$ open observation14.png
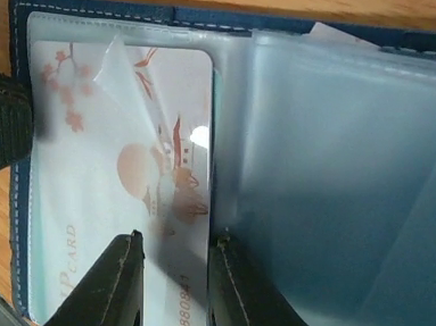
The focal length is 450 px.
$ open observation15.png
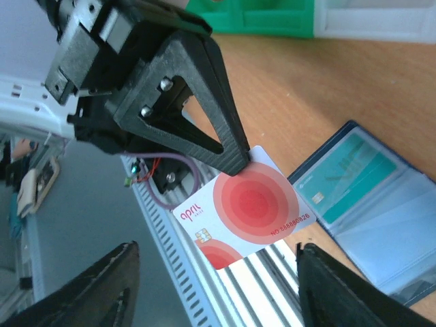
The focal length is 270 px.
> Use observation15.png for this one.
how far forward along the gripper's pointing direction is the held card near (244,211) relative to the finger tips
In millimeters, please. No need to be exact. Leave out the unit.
63
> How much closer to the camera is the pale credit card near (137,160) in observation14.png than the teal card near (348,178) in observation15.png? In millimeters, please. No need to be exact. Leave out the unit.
171
